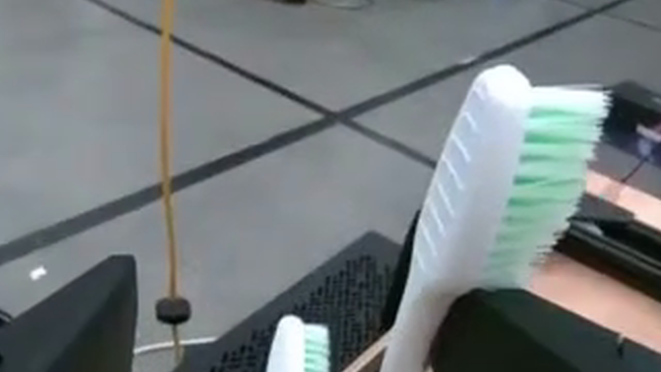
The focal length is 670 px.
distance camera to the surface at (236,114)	100.5 inches
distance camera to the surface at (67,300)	3.2 inches
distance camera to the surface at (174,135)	91.4 inches
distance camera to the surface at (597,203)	23.3 inches
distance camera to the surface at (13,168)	75.5 inches
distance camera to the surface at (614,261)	21.2 inches
